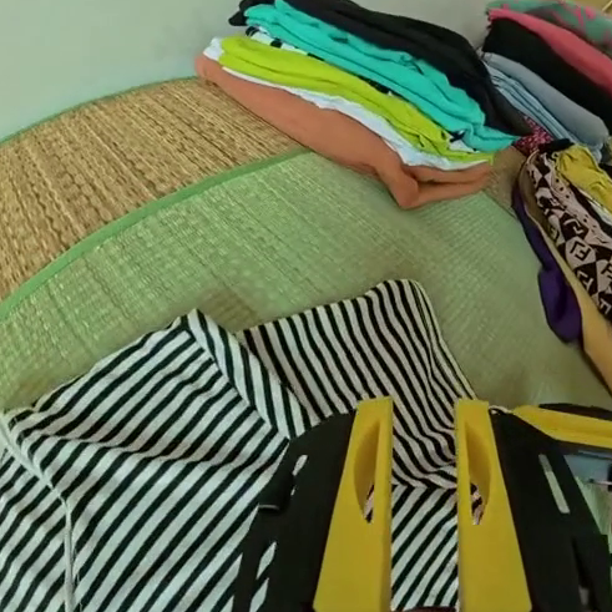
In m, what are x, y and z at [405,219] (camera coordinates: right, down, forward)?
(0.114, -0.107, 0.416)

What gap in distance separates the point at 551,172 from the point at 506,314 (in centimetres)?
29.1

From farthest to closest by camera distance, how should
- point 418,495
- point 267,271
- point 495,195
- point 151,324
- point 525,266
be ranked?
1. point 495,195
2. point 525,266
3. point 267,271
4. point 151,324
5. point 418,495

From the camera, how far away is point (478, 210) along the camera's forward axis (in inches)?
19.71

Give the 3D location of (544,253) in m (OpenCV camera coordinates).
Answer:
(0.350, -0.103, 0.460)

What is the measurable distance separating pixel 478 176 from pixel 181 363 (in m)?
0.515

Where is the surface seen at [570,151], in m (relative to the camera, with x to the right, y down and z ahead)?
(0.433, -0.320, 0.500)

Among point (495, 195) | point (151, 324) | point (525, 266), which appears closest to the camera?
point (151, 324)

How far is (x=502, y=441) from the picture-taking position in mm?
82

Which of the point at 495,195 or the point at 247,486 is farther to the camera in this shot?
the point at 495,195

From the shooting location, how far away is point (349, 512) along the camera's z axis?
0.235 ft

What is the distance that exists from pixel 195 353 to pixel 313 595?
0.205 m

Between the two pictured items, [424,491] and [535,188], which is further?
[535,188]

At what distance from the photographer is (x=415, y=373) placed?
0.924 feet

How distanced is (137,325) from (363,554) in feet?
0.818

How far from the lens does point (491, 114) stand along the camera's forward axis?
1.225ft

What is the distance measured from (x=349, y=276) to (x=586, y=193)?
492mm

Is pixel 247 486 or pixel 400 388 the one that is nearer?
pixel 247 486

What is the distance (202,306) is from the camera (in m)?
0.286

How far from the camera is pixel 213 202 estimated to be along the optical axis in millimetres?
359

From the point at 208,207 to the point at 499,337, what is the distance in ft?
1.079

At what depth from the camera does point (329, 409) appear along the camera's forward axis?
0.242 m

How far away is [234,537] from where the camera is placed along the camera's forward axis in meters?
0.178
